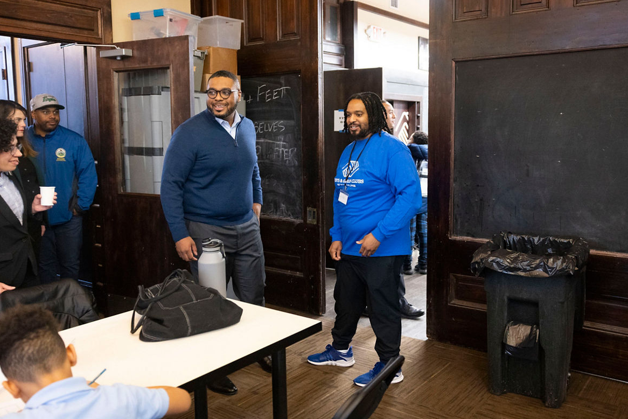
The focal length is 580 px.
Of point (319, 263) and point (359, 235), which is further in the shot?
point (319, 263)

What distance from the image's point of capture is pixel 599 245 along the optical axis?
9.98 ft

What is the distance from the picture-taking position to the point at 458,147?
3.42 m

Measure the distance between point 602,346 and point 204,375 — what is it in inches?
92.4

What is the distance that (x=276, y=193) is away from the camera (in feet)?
14.2

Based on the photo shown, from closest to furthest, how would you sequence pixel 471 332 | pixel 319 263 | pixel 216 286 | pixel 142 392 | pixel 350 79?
1. pixel 142 392
2. pixel 216 286
3. pixel 471 332
4. pixel 319 263
5. pixel 350 79

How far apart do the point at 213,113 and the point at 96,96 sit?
6.17 ft

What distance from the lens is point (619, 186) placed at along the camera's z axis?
2964 millimetres

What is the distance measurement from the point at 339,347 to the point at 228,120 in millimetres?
1367

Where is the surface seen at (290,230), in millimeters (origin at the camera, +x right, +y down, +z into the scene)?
(-174, 154, 4229)

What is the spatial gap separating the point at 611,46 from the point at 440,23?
0.92 metres

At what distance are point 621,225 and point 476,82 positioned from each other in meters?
1.07

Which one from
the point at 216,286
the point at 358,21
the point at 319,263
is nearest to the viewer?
the point at 216,286

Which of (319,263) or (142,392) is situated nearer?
(142,392)

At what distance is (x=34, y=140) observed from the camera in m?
3.96

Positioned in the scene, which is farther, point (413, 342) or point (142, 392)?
point (413, 342)

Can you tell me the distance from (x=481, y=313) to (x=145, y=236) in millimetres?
2223

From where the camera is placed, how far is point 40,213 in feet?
10.1

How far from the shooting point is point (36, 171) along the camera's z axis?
364 cm

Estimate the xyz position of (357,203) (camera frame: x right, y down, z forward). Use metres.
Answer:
(0.22, -0.03, 2.91)

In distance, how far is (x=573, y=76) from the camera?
3.04 m

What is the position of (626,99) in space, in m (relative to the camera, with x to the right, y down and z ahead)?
(1.54, -0.54, 2.91)

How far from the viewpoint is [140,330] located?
191cm
